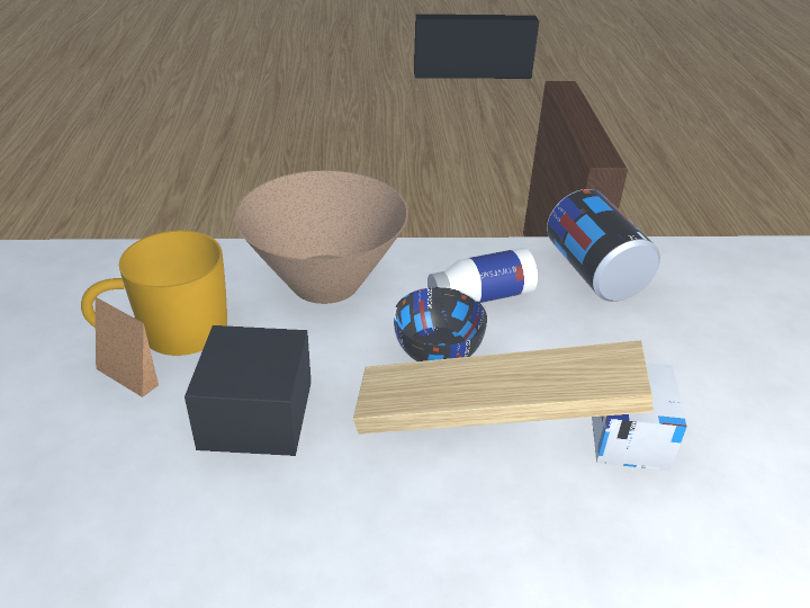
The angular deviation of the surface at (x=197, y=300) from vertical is 2°.
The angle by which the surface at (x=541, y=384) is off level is 15°.
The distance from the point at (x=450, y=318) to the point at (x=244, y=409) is 23.2cm.
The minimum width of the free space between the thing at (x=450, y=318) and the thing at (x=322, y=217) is 4.5cm.
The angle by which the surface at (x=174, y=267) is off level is 86°.
